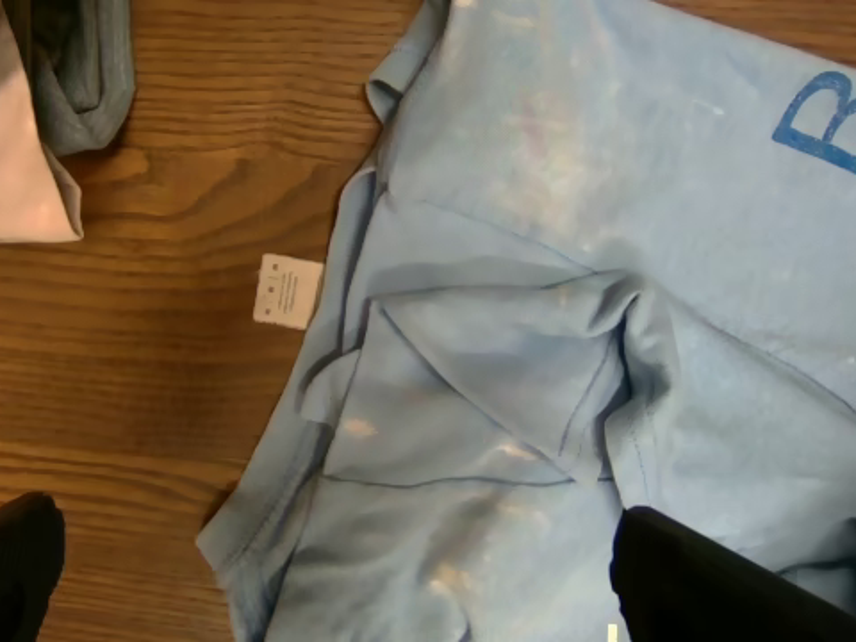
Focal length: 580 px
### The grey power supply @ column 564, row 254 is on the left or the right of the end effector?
I don't see any grey power supply in this image.

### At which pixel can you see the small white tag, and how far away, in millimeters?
column 289, row 291, 226 mm

